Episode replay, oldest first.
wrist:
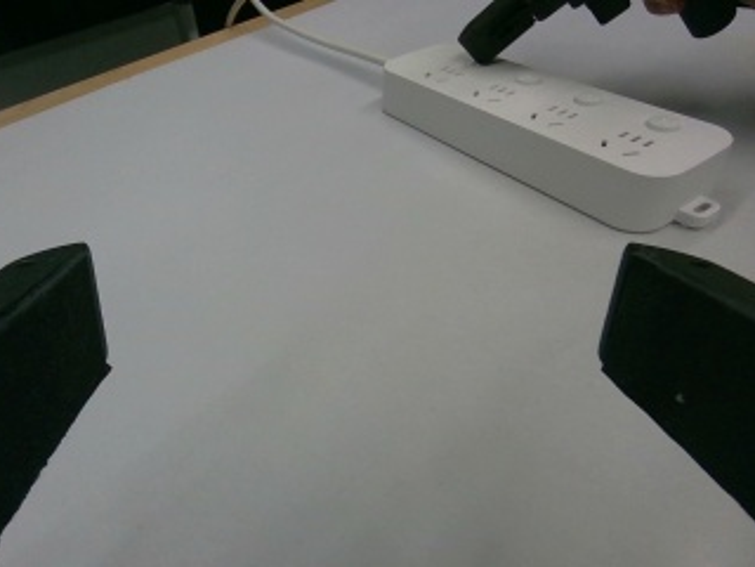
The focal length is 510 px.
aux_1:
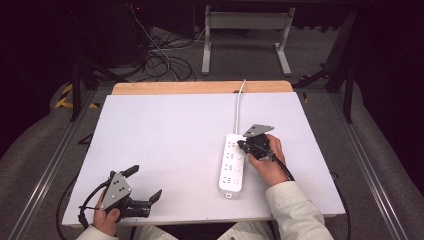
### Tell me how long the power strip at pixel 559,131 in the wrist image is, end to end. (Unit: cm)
around 19.9 centimetres

